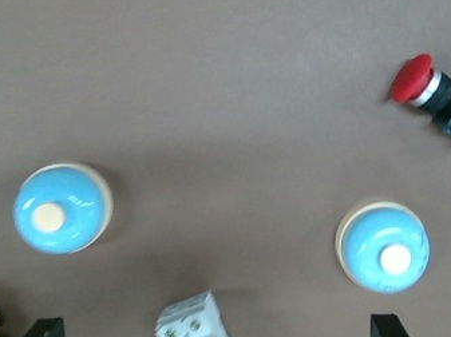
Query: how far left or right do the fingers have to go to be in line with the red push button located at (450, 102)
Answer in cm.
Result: 14.7 cm right
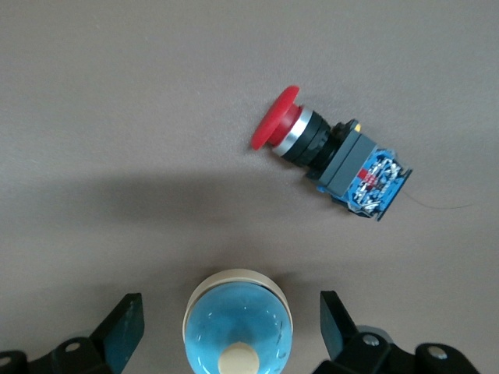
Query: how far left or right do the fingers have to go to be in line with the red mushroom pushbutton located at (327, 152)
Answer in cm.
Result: 4.9 cm right
